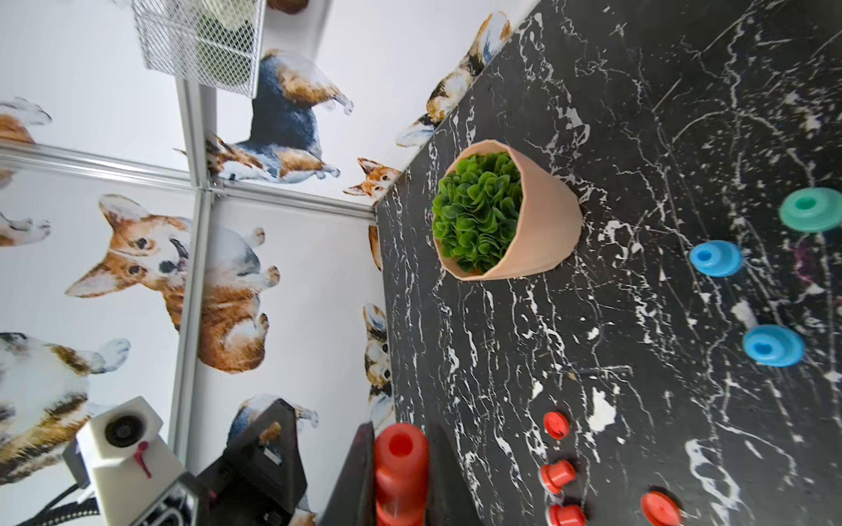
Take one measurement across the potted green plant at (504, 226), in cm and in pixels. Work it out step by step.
Real size ≈ 15.8 cm
Edges: (439, 181), (558, 264)
Size in the image = √((558 - 439)² + (264 - 181)²) = 145 px
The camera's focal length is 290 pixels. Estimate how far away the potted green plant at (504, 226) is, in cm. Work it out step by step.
Distance from the camera = focal length × real size / size in the image = 290 × 15.8 / 145 = 31.6 cm
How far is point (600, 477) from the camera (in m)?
0.298
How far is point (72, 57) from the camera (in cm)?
41.2
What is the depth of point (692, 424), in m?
0.241
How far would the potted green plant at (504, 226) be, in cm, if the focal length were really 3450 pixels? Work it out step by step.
Distance from the camera = focal length × real size / size in the image = 3450 × 15.8 / 145 = 375.9 cm
